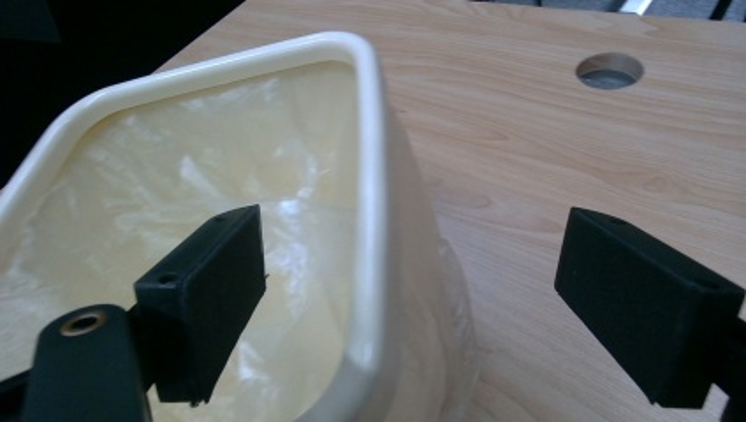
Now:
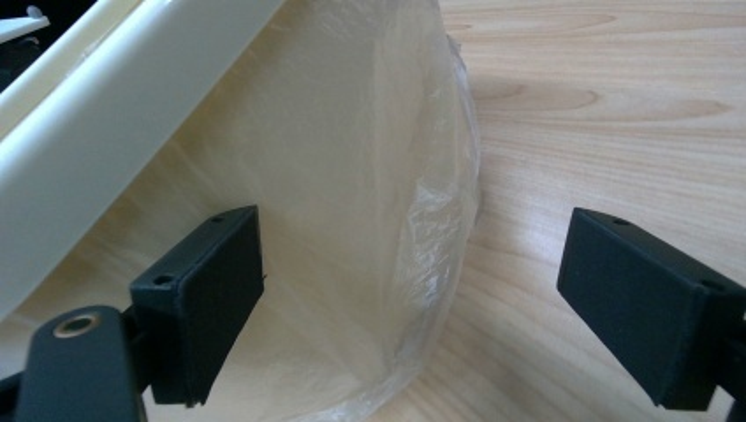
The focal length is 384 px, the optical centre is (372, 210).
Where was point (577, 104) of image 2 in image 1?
[477, 205]
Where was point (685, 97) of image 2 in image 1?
[541, 215]
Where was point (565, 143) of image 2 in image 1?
[466, 235]
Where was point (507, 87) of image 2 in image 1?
[429, 177]
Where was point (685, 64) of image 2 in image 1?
[544, 189]
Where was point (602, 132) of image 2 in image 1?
[490, 232]
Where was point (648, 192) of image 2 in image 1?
[512, 283]
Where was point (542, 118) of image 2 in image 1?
[452, 211]
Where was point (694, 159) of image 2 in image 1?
[540, 263]
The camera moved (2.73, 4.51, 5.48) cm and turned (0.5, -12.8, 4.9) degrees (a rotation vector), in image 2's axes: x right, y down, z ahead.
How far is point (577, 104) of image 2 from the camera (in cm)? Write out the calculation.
Match in image 1: (477, 205)
Lens distortion: small
Corrected for the turn = (477, 205) rotated by (-0.5, 12.8, -4.9) degrees = (576, 194)
Disparity in y = 194 − 104 = 90 px
Pixels from centre = 194 − 210 = -16 px
Depth = (focal length × move down − pixels from centre × move ahead) / disparity = (384 × 4.51 − (-16) × 5.48) / 90 = (1731.84 − (-87.68)) / 90 = 1819.52 / 90 = 20.2 cm
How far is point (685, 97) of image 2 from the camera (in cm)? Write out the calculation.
Match in image 1: (541, 215)
Lens distortion: small
Corrected for the turn = (541, 215) rotated by (-0.5, 12.8, -4.9) degrees = (657, 199)
Disparity in y = 199 − 97 = 102 px
Pixels from centre = 199 − 210 = -11 px
Depth = (focal length × move down − pixels from centre × move ahead) / disparity = (384 × 4.51 − (-11) × 5.48) / 102 = (1731.84 − (-60.28)) / 102 = 1792.12 / 102 = 17.6 cm
